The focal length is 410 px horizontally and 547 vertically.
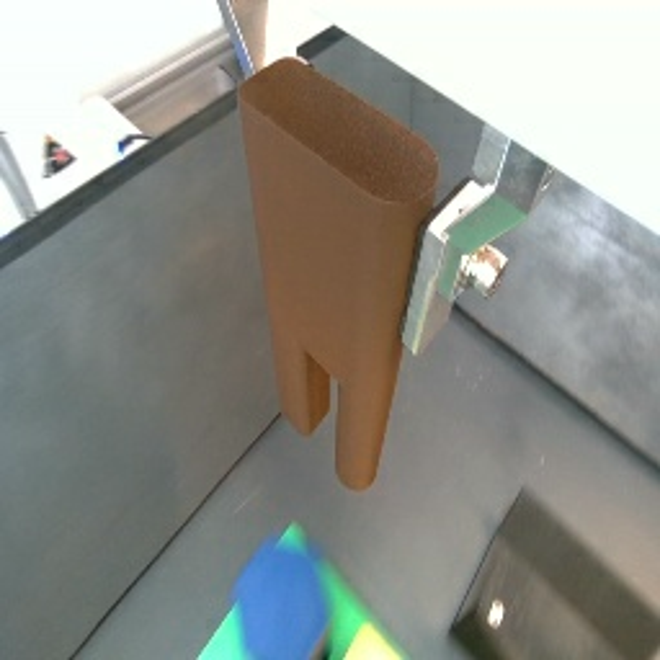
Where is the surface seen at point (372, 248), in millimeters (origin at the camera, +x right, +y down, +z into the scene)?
(15, -18, 117)

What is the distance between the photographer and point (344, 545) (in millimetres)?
358

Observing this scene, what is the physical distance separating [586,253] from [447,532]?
256 millimetres

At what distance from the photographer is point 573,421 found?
1.355ft

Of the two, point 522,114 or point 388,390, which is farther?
point 388,390

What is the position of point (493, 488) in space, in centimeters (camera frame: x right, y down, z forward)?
(16.3, 11.1, 38.1)

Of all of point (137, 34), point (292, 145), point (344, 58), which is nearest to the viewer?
point (292, 145)

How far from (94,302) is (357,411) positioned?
0.795ft

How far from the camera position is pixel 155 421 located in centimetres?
34.3

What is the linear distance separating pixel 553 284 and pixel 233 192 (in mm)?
336

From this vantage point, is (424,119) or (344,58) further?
(424,119)

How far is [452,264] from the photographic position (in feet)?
0.35

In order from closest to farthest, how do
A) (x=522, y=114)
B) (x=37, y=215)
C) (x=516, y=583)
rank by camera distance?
(x=522, y=114) → (x=37, y=215) → (x=516, y=583)

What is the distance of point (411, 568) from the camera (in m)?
0.35

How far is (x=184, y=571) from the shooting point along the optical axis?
34.7 cm

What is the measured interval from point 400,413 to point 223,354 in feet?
0.60

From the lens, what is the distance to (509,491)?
0.38 meters

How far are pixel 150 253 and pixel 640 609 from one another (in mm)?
438

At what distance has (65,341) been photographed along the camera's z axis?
1.002 ft

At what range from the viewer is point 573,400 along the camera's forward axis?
0.42m

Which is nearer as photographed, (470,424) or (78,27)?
(470,424)

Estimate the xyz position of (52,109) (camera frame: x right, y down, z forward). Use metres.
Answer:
(-0.280, -0.174, 0.415)

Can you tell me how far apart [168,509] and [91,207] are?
19.8 cm
